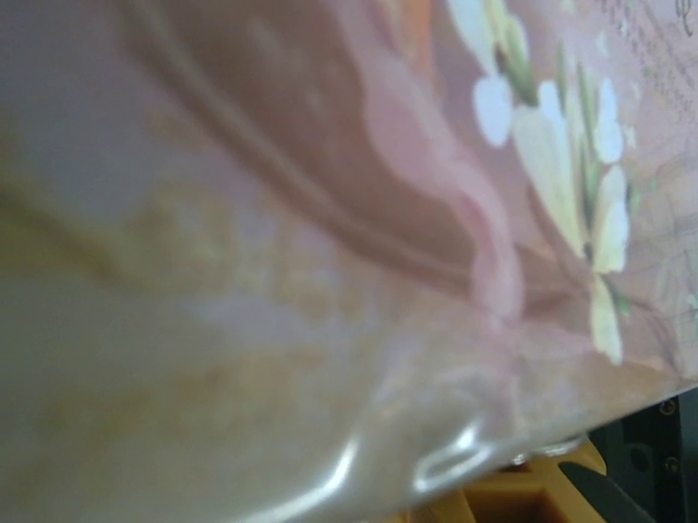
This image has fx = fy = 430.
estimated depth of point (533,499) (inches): 2.2
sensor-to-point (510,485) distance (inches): 2.3
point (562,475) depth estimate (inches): 2.3
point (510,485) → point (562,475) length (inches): 0.3
